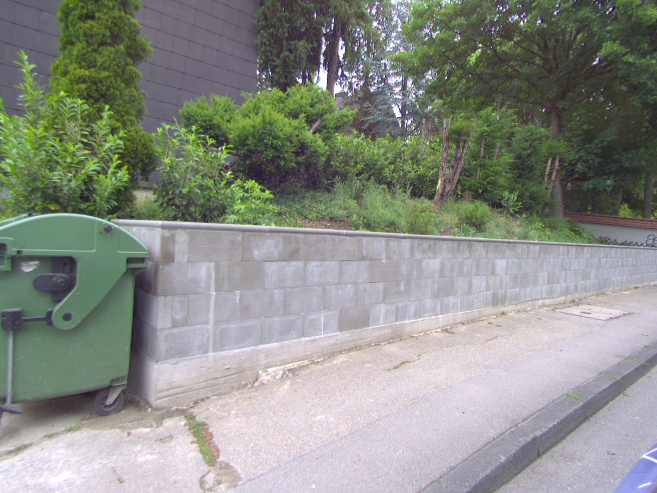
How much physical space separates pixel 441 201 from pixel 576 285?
3445mm

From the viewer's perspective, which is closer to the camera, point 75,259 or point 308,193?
point 75,259

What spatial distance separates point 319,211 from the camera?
7.03m

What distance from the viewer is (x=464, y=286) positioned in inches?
250

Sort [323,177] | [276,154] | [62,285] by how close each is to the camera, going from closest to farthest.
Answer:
1. [62,285]
2. [276,154]
3. [323,177]

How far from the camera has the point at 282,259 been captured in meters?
4.08

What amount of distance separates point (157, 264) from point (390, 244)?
2.78 meters

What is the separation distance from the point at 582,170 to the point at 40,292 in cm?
1963

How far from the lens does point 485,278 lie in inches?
267

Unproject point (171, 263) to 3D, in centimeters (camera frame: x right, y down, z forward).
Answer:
(-123, 13, 331)

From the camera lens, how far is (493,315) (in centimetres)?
687

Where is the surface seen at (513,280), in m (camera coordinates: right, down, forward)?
(3.14, 0.56, 7.40)

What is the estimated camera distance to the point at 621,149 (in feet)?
55.0

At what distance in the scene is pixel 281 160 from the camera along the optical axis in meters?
6.25

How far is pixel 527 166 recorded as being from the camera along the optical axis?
1354 cm

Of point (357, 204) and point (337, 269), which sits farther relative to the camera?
point (357, 204)

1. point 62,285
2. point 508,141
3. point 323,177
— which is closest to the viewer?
point 62,285

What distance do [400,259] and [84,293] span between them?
3560mm

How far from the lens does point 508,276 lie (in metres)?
7.28

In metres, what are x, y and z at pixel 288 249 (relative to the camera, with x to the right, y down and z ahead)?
(-0.39, 0.03, 4.09)

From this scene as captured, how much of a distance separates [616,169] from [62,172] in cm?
1948

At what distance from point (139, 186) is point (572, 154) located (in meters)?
14.5

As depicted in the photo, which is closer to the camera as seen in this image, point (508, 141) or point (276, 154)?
point (276, 154)
